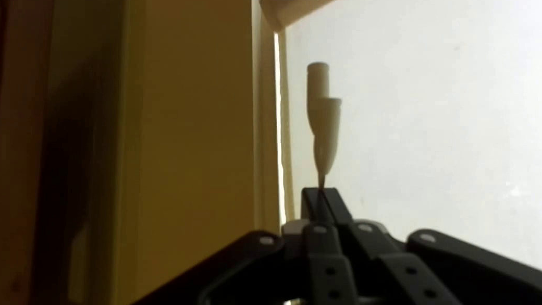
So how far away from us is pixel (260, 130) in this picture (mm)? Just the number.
261
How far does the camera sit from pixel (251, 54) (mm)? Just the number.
277
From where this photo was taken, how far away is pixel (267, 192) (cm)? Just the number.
25.0
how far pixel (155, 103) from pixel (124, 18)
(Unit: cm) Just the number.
18.7
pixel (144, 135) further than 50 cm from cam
No.
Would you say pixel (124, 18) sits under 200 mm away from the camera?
No.
